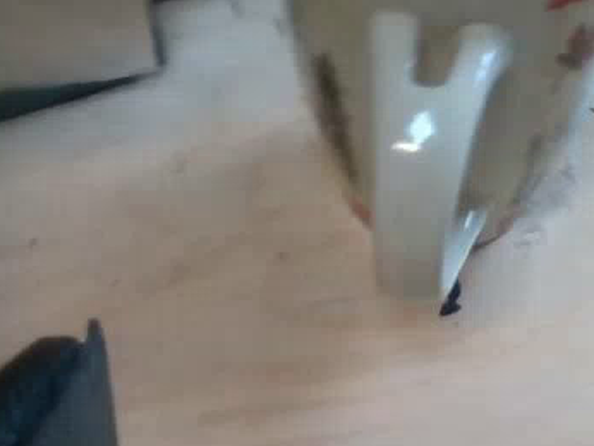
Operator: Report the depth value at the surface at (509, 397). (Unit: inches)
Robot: 9.6 inches
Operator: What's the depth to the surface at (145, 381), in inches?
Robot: 10.0 inches
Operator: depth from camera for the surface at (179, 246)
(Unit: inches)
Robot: 11.0 inches
